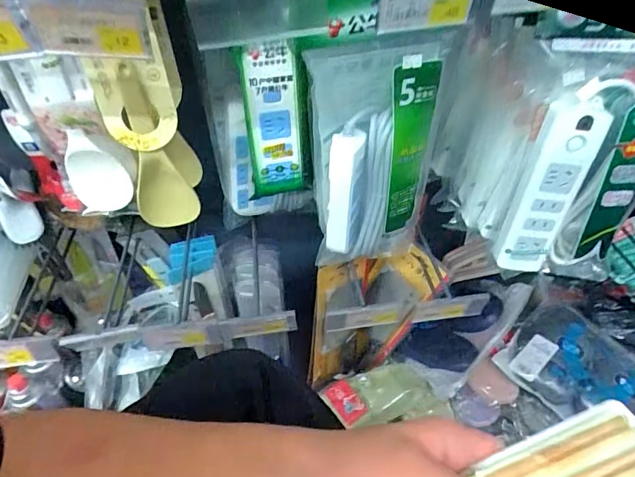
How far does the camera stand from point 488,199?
566 millimetres

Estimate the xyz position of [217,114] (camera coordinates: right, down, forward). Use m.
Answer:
(-0.129, -0.160, 0.570)

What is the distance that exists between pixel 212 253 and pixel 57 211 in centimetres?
22.3

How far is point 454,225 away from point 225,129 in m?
0.343

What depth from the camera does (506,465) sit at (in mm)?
262

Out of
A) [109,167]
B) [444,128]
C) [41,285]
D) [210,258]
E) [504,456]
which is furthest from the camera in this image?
[41,285]

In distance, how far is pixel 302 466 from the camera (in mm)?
271

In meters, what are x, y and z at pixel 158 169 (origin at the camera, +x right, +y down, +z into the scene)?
(-0.173, -0.075, 0.481)

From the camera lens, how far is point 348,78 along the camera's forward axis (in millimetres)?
469

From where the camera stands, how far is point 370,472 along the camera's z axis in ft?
0.843

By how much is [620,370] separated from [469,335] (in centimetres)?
27.0

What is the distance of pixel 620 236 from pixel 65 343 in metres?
0.989

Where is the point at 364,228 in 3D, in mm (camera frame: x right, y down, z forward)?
(62, -13, 582)

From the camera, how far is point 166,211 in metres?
0.522

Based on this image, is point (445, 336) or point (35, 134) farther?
point (445, 336)

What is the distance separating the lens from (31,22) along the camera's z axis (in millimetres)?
320

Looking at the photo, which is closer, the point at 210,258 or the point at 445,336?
the point at 210,258

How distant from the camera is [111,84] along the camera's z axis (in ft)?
1.373

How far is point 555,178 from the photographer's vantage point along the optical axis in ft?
1.546

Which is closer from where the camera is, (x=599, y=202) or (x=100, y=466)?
(x=100, y=466)

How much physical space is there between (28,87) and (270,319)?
36.5 cm

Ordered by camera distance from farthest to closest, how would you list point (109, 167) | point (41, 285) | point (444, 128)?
point (41, 285)
point (444, 128)
point (109, 167)

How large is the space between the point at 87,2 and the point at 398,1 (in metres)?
0.228
